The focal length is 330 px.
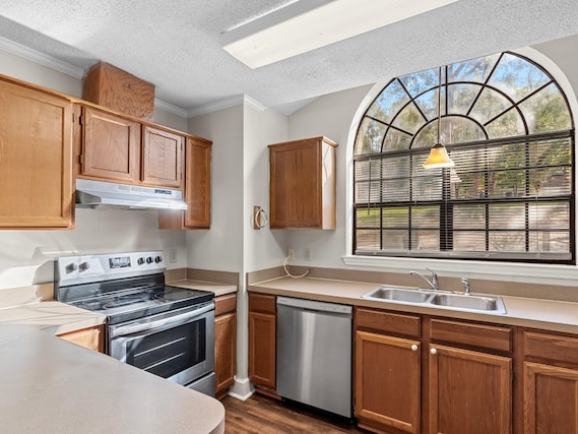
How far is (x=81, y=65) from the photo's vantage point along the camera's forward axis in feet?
7.50

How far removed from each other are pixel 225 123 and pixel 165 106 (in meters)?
0.56

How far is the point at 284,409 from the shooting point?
8.39 ft

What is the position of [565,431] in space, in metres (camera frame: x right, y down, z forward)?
(1.44, 1.11, 1.66)

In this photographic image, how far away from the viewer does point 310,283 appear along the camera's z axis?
115 inches

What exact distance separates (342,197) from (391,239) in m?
0.58

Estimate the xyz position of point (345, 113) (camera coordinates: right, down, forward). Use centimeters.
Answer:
(54, -98, 307)

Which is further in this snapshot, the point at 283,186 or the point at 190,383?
the point at 283,186

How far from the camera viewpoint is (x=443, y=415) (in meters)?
1.97

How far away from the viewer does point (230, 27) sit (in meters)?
1.81

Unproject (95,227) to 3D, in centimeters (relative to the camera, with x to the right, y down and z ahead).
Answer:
(-143, 8, 247)

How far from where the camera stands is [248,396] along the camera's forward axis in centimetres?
274

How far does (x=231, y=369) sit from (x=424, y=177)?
2301 mm

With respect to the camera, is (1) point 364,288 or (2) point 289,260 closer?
(1) point 364,288

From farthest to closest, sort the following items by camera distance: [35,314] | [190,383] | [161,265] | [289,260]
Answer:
[289,260] > [161,265] > [190,383] > [35,314]

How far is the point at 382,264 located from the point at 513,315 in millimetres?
1115

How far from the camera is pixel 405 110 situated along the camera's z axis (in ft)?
9.52

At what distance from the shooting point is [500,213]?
8.14 feet

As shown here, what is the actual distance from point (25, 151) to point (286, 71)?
5.39ft

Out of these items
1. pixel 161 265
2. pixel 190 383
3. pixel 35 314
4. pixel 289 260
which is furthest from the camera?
pixel 289 260

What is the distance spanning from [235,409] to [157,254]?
1381 mm

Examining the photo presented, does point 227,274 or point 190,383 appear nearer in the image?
point 190,383

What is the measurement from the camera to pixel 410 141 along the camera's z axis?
2.86 m
